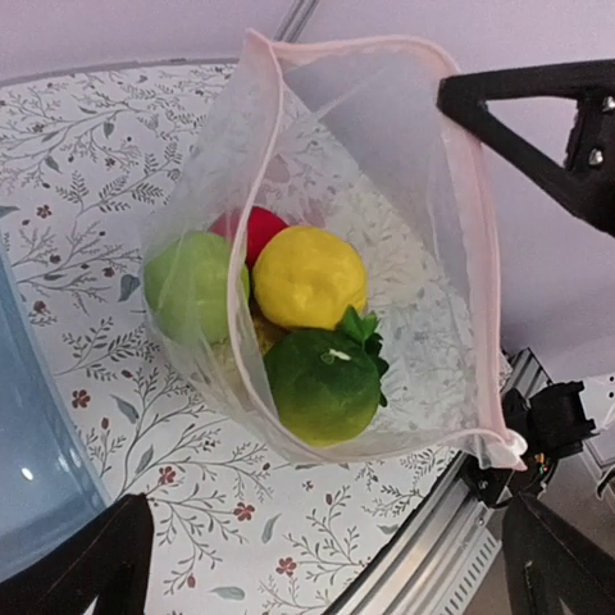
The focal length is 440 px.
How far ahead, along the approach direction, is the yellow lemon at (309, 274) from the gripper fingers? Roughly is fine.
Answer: Approx. 18cm
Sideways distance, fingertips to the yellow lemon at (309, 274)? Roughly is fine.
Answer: 1cm left
